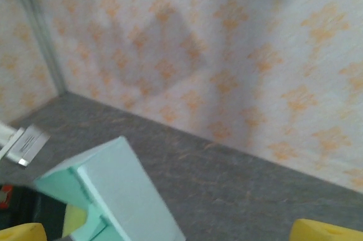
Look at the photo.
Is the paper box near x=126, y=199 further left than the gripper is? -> Yes.
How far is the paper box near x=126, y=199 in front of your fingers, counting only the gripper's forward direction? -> 0.072 m.
